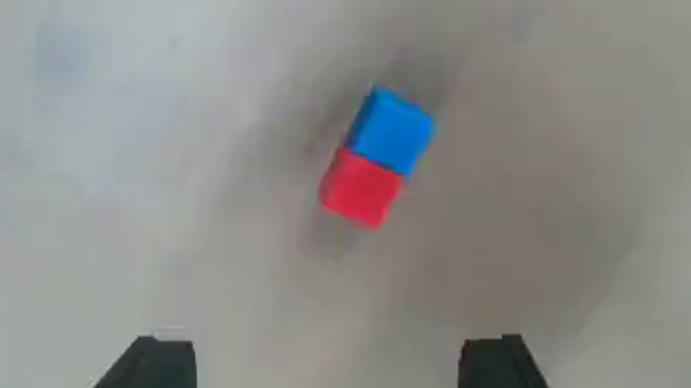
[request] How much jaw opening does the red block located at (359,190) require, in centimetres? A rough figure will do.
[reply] 4
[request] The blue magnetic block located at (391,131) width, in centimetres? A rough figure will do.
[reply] 4
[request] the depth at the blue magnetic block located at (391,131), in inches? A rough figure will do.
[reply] 13
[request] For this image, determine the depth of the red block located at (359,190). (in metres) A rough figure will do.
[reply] 0.33
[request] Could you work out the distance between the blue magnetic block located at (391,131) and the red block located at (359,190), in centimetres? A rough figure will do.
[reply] 4
